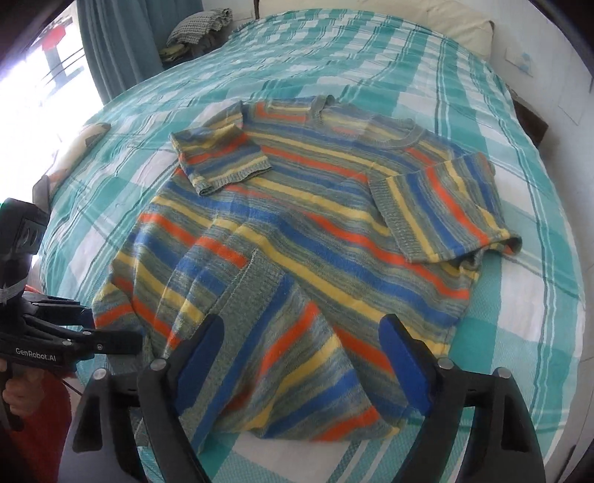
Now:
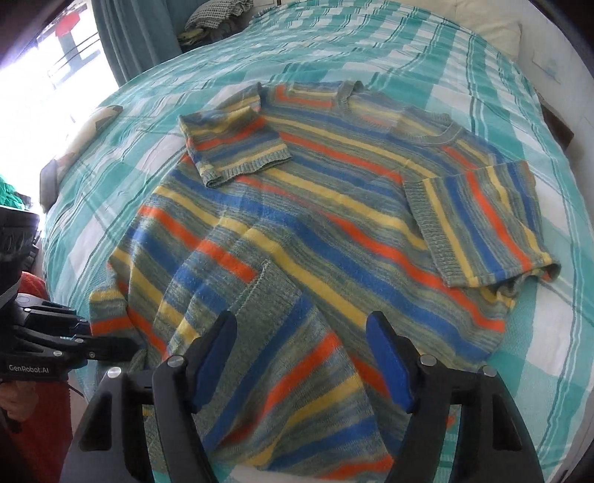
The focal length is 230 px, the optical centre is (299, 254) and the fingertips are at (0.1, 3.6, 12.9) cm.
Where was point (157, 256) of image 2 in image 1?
[159, 254]
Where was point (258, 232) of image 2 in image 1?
[247, 228]
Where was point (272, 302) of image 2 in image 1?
[262, 282]
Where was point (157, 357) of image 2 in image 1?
[161, 341]
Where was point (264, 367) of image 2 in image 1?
[257, 338]
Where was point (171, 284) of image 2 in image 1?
[174, 274]
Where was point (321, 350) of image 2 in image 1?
[304, 318]
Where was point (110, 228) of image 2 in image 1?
[110, 236]
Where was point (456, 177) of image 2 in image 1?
[416, 173]
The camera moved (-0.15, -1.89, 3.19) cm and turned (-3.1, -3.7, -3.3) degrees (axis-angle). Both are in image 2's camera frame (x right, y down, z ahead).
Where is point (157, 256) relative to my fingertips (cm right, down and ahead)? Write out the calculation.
In image 1: (159, 254)
Lens distortion: significant, but it mostly cancels in the depth
With the camera's turn undone = (159, 254) rotated by (3.1, 3.7, 3.3) degrees = (179, 234)
Parallax in x = 179 − 157 = 22 px
Pixels from centre = 179 − 299 = -120 px
Depth = (focal length × move right − pixels from centre × move ahead) / parallax = (230 × (-0.15) − (-120) × 3.19) / 22 = (-34.5 − (-382.8)) / 22 = 348.3 / 22 = 15.8 cm
Right of the camera ≈ -11.4 cm
Down from the camera ≈ 0.1 cm
Offset = (right, down, depth) − fingertips = (-11.4, 0.1, 15.8) − (0.1, 3.6, 12.9) = (-11.5, -3.5, 2.9) cm
Is that point where the fingertips would close? no
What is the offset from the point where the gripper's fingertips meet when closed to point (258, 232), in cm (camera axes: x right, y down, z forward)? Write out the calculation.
In image 1: (247, 228)
Lens distortion: small
With the camera's turn undone = (247, 228) rotated by (3.1, 3.7, 3.3) degrees = (264, 213)
Parallax in y = 213 − 232 = -19 px
Pixels from centre = 213 − 254 = -41 px
Depth = (focal length × move down − pixels from centre × move ahead) / parallax = (230 × (-1.89) − (-41) × 3.19) / (-19) = (-434.7 − (-130.79)) / (-19) = -303.91 / (-19) = 16.0 cm
Right of the camera = (x − centre x) × depth / focal length = (258 − 299) × 16.0 / 230 = -2.9 cm
Down from the camera = (y − centre y) × depth / focal length = (232 − 254) × 16.0 / 230 = -1.5 cm
Offset = (right, down, depth) − fingertips = (-2.9, -1.5, 16.0) − (0.1, 3.6, 12.9) = (-3.0, -5.1, 3.1) cm
Is that point where the fingertips would close? no
